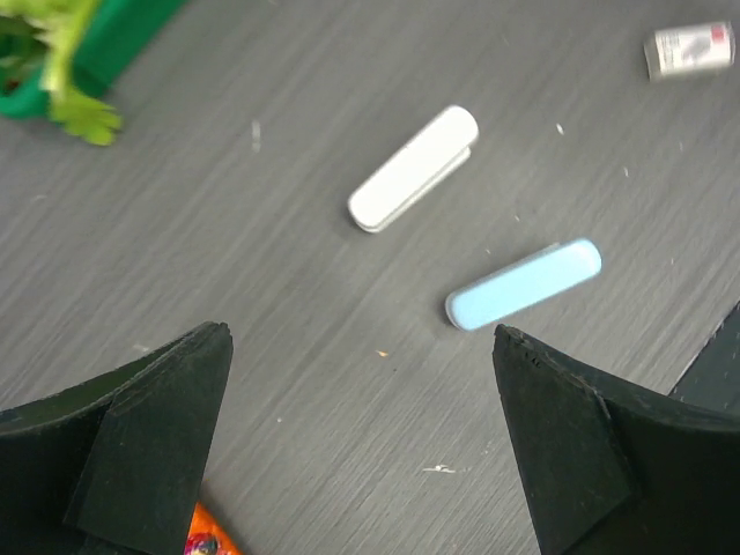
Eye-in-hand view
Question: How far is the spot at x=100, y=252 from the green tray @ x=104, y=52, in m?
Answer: 0.147 m

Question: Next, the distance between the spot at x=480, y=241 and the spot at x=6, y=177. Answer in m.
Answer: 0.375 m

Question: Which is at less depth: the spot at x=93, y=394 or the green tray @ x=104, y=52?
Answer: the spot at x=93, y=394

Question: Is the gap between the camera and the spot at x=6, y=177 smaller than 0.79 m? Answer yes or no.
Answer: yes

